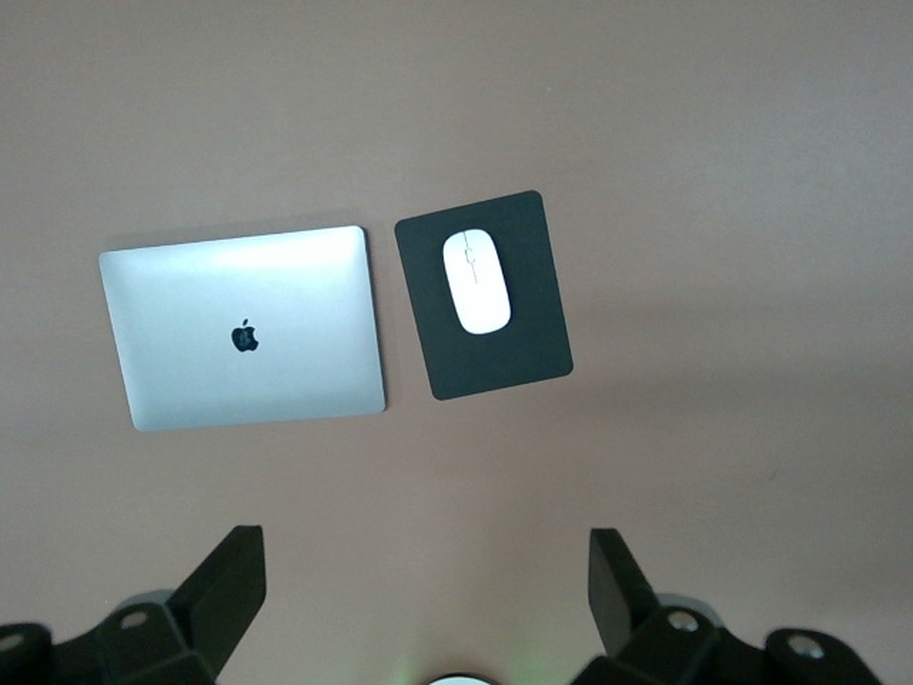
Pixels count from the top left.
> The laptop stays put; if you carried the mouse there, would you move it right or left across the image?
Left.
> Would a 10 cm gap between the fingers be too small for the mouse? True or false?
False.
